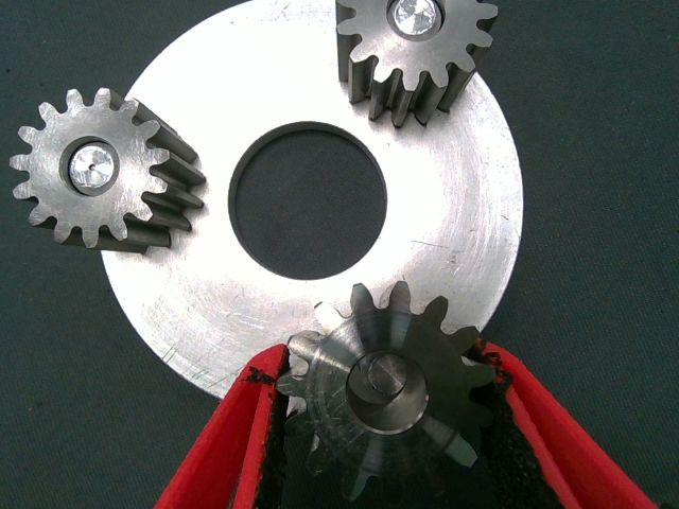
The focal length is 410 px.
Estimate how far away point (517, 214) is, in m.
0.135
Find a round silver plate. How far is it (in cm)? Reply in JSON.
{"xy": [258, 64], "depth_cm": 13.6}
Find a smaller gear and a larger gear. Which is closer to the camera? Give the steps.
Smaller gear: pixel (111, 172), depth ≈ 10.8 cm
Larger gear: pixel (385, 386), depth ≈ 7.9 cm
Depths: 7.9 < 10.8
Closer to the camera: larger gear
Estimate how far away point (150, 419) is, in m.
0.137
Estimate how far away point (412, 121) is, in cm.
13.5
